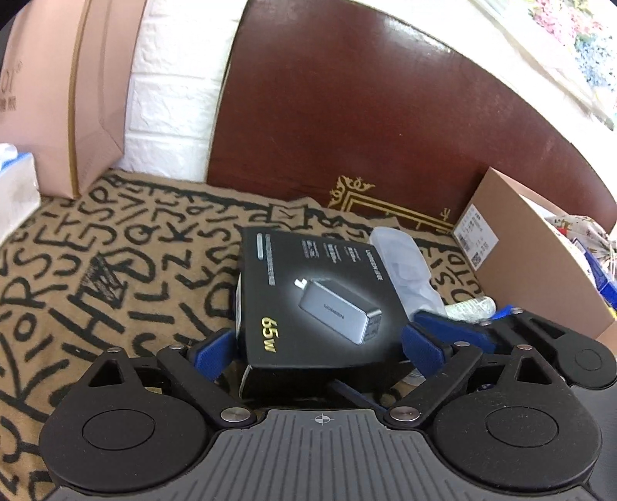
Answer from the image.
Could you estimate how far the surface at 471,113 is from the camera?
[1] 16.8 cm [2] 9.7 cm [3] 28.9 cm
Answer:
3
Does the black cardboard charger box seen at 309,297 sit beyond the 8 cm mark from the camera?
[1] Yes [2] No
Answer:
1
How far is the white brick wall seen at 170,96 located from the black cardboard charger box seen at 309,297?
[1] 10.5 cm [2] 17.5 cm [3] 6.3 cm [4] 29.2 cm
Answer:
4
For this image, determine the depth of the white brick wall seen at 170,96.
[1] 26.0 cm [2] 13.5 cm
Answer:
1
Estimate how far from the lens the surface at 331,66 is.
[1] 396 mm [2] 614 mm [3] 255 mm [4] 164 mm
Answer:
3
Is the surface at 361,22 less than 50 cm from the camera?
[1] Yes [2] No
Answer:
1
